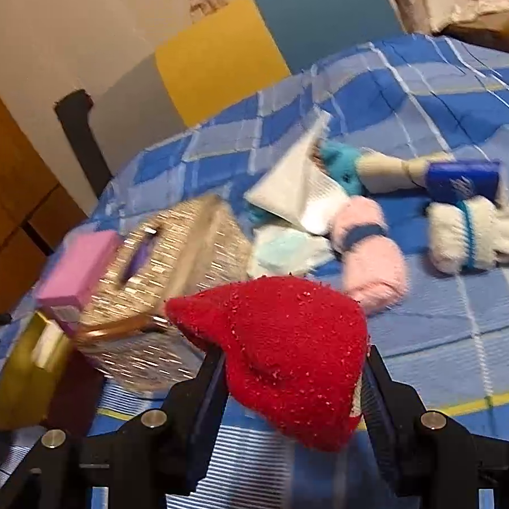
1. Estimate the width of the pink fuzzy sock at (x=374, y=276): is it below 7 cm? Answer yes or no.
yes
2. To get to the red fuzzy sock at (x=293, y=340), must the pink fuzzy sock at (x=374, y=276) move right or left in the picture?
left
